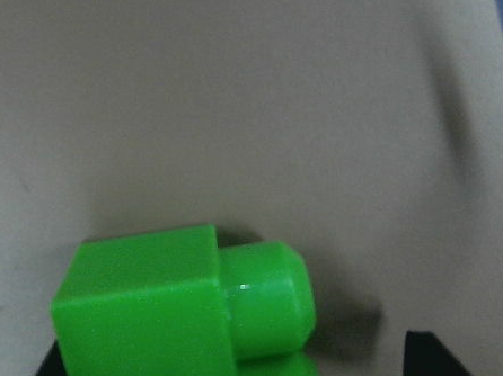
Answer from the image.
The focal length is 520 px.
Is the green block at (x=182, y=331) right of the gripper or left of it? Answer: left
